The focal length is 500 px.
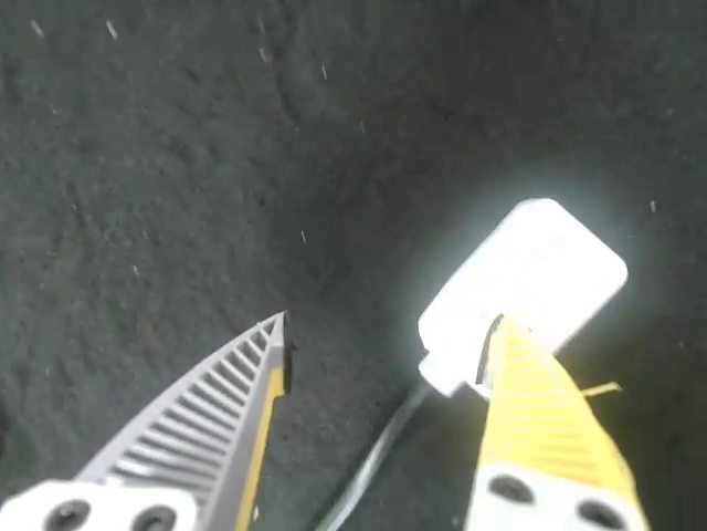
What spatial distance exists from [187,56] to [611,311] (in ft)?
0.496

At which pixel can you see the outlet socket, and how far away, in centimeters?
(524, 282), 13.7 centimeters

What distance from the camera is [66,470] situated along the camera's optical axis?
161mm

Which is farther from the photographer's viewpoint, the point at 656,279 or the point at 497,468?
the point at 656,279

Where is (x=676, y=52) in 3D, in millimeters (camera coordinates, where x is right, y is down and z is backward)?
(100, -61, -149)

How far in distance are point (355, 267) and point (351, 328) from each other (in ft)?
0.061

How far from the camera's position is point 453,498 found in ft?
0.498

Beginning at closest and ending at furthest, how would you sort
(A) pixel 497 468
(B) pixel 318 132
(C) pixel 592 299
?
1. (A) pixel 497 468
2. (C) pixel 592 299
3. (B) pixel 318 132

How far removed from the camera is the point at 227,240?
0.158 metres

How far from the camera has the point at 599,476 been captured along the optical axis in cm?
7.3

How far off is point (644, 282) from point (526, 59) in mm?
75

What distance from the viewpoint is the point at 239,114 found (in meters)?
0.158

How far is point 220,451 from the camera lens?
85 millimetres

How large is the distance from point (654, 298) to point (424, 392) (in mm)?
73

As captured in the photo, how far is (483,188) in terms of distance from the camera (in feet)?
0.498

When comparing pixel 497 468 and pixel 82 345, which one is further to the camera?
pixel 82 345

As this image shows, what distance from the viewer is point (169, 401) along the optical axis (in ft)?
0.307

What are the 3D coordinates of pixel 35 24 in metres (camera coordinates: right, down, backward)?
(-0.100, -0.076, -0.164)
